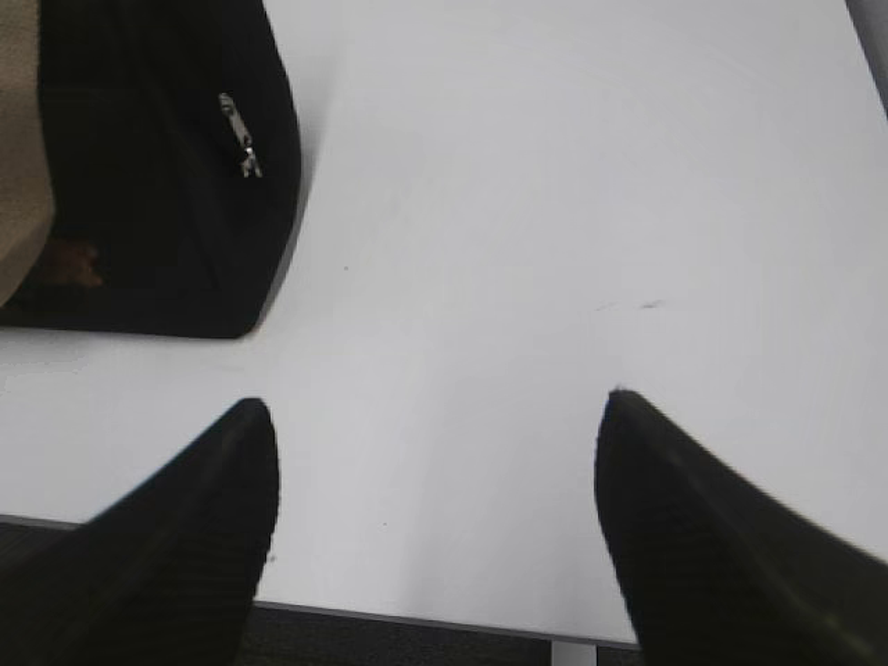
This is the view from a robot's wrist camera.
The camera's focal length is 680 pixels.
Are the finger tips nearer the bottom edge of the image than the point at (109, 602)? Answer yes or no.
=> no
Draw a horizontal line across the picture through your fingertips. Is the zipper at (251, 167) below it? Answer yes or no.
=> no
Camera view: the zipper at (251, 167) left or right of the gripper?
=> left
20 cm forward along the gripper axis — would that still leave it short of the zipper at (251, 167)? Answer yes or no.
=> yes
